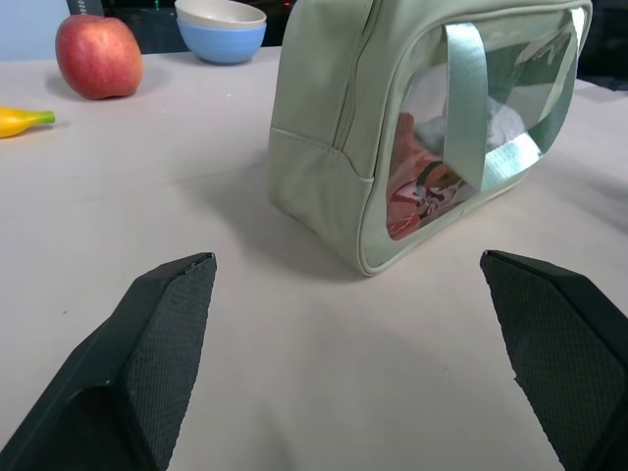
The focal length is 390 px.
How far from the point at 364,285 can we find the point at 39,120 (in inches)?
13.00

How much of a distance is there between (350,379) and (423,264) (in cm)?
10.3

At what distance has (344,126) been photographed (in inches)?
7.81

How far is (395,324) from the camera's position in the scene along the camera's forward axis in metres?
0.214

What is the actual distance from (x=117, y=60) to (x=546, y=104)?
408 mm

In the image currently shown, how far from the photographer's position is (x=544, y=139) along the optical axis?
293 millimetres

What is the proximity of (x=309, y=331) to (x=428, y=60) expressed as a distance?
146mm

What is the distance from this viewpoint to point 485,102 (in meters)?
0.198

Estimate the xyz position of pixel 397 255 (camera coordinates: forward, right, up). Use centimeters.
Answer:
(25.4, 5.4, -1.1)

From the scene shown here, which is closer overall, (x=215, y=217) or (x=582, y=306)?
(x=582, y=306)

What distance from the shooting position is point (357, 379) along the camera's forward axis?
185mm

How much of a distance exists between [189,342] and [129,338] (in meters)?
0.021

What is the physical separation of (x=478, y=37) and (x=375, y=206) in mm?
95

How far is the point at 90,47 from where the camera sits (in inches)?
15.49

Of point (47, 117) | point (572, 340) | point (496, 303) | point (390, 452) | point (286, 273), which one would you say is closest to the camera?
point (572, 340)

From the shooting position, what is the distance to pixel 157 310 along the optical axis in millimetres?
68

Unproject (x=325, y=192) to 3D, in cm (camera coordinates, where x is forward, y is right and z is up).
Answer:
(22.6, 0.6, 2.6)

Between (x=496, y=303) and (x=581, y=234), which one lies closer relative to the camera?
(x=496, y=303)

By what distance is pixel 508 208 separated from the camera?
322mm

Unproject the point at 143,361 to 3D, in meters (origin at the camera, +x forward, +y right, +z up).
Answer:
(0.062, -0.027, -0.020)

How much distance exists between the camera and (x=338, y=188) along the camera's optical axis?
21.6 cm

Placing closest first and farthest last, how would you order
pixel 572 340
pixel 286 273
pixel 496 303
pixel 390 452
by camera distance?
pixel 572 340 < pixel 496 303 < pixel 390 452 < pixel 286 273

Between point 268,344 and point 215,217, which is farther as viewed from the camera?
point 215,217
